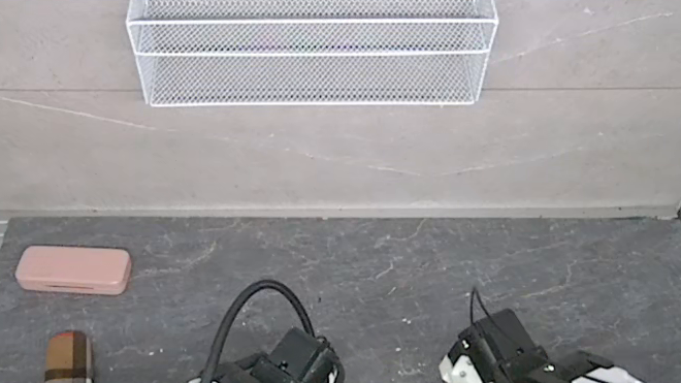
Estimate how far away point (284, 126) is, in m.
1.142
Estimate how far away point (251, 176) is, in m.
1.206
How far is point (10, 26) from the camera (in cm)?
101.6
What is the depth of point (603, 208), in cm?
127.5
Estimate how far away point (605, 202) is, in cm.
127.2
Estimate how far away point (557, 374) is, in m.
0.675
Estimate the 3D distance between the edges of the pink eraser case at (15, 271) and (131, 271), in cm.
17.5
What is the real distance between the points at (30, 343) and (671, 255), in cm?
99.0
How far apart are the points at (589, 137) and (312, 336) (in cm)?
66.4
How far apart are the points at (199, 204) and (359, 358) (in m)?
0.401
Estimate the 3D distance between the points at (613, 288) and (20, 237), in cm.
93.5
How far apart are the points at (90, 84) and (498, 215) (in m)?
0.676
